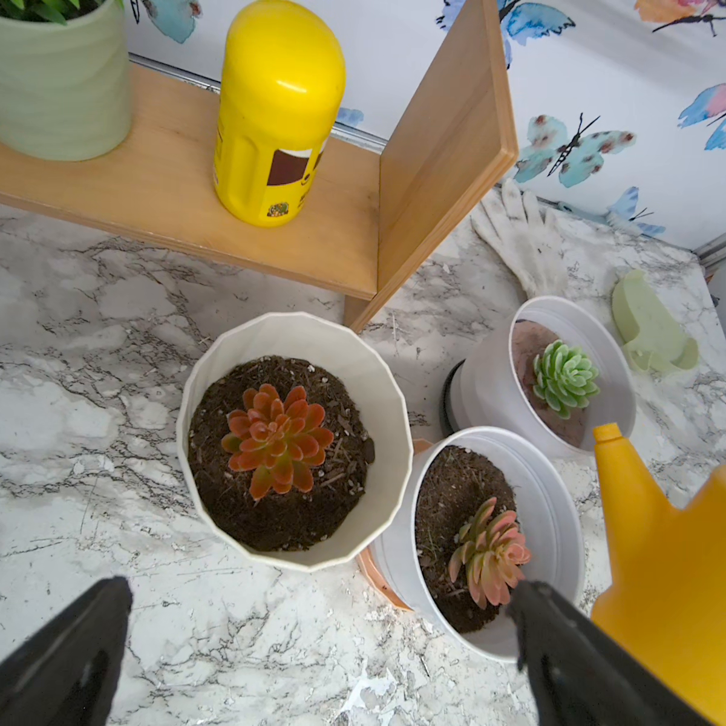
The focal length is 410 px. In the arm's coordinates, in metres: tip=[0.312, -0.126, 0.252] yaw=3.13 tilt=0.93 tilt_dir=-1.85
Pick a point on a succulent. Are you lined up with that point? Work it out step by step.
Succulent: at (276, 440)
Where the gripper would land if it went straight down: (210, 573)
Error right in the picture: about 0.018 m
Error up in the picture: about 0.068 m
Picture right, in the arm's axes = (cos(yaw), sin(yaw)) = (cos(3.13), sin(3.13)) = (-1.000, 0.012)
Picture up, in the arm's axes = (-sin(yaw), cos(yaw)) = (-0.012, -1.000)
Move = error right * picture right + error up * picture up = 0.018 * (-1.000, 0.012) + 0.068 * (-0.012, -1.000) = (-0.019, -0.068) m
Goal = tip + move = (0.312, -0.126) + (-0.019, -0.068) = (0.293, -0.194) m
Distance to move = sqrt((-0.019)^2 + (-0.068)^2) = 0.071 m
Lined up (within 0.02 m)? 0.071 >= 0.02, so no
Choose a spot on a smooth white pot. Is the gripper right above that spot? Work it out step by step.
Smooth white pot: at (280, 334)
Where the gripper would land if it went straight down: (210, 573)
Error right in the picture: about 0.019 m
Error up in the picture: about 0.135 m
Picture right, in the arm's axes = (cos(yaw), sin(yaw)) = (cos(3.13), sin(3.13)) = (-1.000, 0.012)
Picture up, in the arm's axes = (-sin(yaw), cos(yaw)) = (-0.012, -1.000)
Move = error right * picture right + error up * picture up = 0.019 * (-1.000, 0.012) + 0.135 * (-0.012, -1.000) = (-0.021, -0.135) m
Goal = tip + move = (0.312, -0.126) + (-0.021, -0.135) = (0.291, -0.261) m
Distance to move = sqrt((-0.021)^2 + (-0.135)^2) = 0.137 m
Lined up (within 0.02 m)? 0.137 >= 0.02, so no
